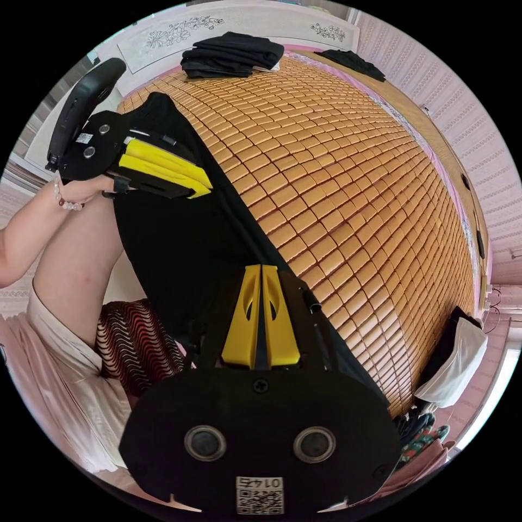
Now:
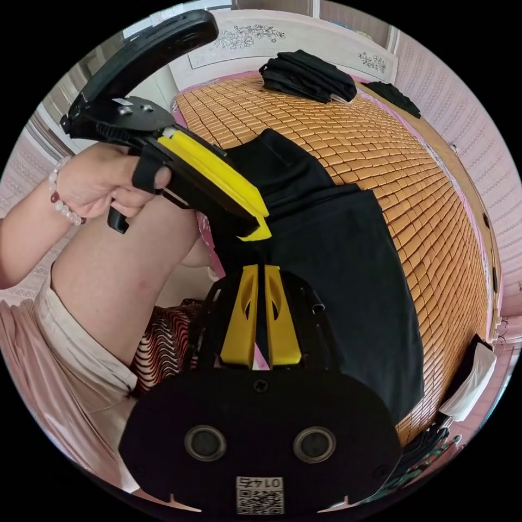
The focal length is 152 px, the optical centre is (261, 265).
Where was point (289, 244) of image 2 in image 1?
[167, 230]
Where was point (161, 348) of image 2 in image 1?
[116, 333]
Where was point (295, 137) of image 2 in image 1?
[194, 123]
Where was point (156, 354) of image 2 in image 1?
[112, 338]
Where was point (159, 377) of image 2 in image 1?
[117, 357]
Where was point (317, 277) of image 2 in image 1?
[190, 255]
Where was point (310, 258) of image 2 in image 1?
[184, 238]
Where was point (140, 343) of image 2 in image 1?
[97, 329]
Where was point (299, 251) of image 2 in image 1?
[175, 234]
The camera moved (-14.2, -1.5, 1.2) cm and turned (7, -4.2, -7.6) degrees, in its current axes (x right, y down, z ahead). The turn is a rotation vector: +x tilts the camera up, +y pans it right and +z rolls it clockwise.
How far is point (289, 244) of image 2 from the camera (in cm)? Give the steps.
Same point in image 1: (167, 230)
Lens distortion: too large to triangulate
Depth by eye ≈ 18.3 cm
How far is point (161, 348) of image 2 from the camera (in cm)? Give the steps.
Same point in image 1: (116, 333)
Lens distortion: too large to triangulate
Depth by eye ≈ 22.1 cm
